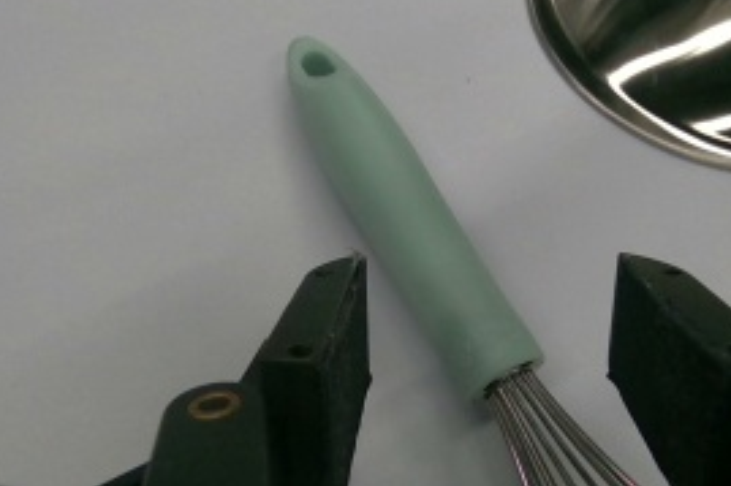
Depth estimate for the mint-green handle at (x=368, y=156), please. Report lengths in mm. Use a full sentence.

The mint-green handle at (x=368, y=156) is at a depth of 161 millimeters.

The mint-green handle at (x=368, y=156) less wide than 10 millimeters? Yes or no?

no

